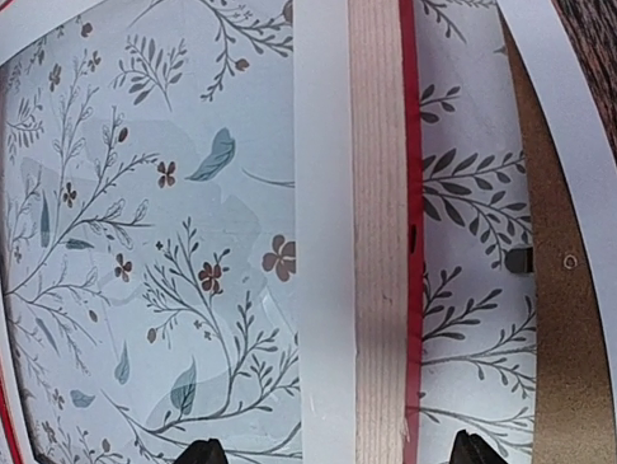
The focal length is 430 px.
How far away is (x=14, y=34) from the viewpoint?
0.250 meters

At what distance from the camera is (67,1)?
8.78 inches

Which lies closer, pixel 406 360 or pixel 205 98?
pixel 406 360

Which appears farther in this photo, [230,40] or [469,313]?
[230,40]

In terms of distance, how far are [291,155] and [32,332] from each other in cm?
23.5

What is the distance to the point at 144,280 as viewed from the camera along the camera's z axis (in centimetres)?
19.2

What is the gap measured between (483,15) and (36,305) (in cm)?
29.6

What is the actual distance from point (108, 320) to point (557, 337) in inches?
8.05

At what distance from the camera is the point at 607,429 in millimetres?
102

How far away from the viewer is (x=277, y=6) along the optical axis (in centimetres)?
15.2

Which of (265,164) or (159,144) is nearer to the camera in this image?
(265,164)

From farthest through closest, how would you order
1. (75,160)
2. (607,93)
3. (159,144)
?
1. (75,160)
2. (159,144)
3. (607,93)

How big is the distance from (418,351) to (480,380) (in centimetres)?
2.3

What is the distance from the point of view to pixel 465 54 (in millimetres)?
122

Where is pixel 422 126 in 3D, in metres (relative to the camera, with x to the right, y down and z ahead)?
(0.036, -0.033, 0.130)

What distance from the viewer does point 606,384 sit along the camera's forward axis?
4.05 inches

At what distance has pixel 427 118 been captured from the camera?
0.130 meters

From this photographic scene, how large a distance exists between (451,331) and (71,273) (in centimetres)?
20.5

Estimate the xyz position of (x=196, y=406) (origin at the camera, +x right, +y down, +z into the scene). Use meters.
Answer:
(-0.052, 0.079, 0.182)

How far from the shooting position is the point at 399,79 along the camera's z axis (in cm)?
11.4

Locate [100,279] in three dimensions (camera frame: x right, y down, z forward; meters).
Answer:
(-0.109, 0.024, 0.209)

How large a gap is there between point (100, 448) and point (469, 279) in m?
0.239

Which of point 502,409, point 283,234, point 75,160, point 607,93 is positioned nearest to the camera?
point 607,93
